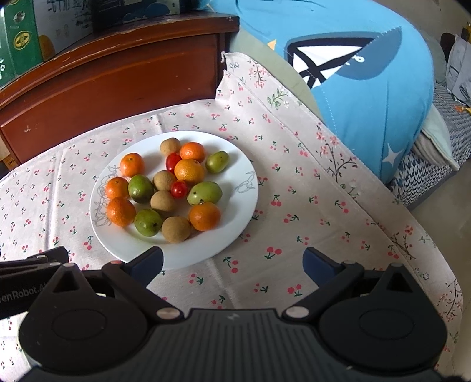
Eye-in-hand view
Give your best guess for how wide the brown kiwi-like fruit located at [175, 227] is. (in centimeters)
2.9

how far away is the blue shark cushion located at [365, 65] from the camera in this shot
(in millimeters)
130

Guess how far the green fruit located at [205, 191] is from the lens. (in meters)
0.224

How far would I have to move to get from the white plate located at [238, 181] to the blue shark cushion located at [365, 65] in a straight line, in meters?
0.186

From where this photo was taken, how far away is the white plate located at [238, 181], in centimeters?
25.8

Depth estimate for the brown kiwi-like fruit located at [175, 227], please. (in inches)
7.9

